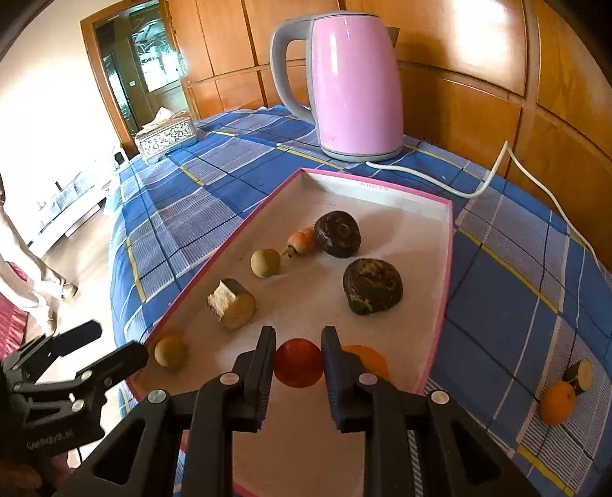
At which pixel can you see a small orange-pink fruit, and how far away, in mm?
(301,242), 211 mm

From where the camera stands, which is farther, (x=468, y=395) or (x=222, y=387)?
(x=468, y=395)

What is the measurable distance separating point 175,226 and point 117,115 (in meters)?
2.418

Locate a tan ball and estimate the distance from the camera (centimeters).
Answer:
(265,262), 19.5 centimeters

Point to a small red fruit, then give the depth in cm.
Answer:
[298,367], 9.9 cm

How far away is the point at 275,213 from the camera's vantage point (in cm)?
26.0

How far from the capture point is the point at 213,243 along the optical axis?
255mm

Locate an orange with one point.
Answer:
(368, 360)

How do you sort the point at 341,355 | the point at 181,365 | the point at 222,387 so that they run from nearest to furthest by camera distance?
the point at 222,387 < the point at 341,355 < the point at 181,365

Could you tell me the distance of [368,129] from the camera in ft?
0.994

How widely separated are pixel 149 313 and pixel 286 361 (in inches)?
6.86

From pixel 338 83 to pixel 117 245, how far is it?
411 mm

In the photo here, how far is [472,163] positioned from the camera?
323mm

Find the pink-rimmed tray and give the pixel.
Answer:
(444,269)

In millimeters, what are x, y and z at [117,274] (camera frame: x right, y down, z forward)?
(-274, 31, 270)

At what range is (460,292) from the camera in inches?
7.07

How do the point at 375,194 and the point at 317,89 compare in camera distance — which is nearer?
the point at 375,194

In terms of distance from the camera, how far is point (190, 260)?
0.786 ft

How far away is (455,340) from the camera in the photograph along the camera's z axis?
152 mm

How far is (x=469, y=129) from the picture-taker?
0.315m

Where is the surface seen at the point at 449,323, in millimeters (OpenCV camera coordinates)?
(117, 57, 163)

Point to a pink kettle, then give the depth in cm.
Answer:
(350, 85), 26.5 cm

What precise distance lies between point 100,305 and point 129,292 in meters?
1.250
